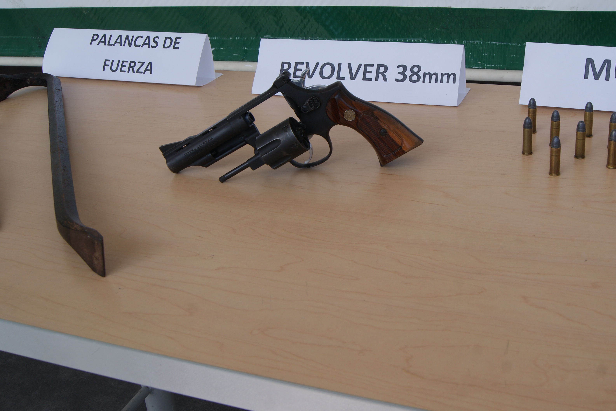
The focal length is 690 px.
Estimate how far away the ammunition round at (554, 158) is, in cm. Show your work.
Edge pixels: (555, 136), (554, 176)
Actual span ≈ 3.8 cm
Span in pixels = √((555 − 554)² + (176 − 136)²) = 40 px
Depth = focal length × actual span / span in pixels = 690 × 3.8 / 40 = 65.5 cm
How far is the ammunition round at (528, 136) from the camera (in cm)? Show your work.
Edge pixels: (528, 117), (527, 155)
Actual span ≈ 3.9 cm
Span in pixels = √((528 − 527)² + (155 − 117)²) = 38 px
Depth = focal length × actual span / span in pixels = 690 × 3.9 / 38 = 70.8 cm
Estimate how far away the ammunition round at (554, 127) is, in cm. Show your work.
Edge pixels: (552, 112), (550, 144)
Actual span ≈ 3.4 cm
Span in pixels = √((552 − 550)² + (144 − 112)²) = 32 px
Depth = focal length × actual span / span in pixels = 690 × 3.4 / 32 = 73.3 cm
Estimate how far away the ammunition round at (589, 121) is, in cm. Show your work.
Edge pixels: (589, 101), (587, 137)
Actual span ≈ 3.8 cm
Span in pixels = √((589 − 587)² + (137 − 101)²) = 36 px
Depth = focal length × actual span / span in pixels = 690 × 3.8 / 36 = 72.8 cm
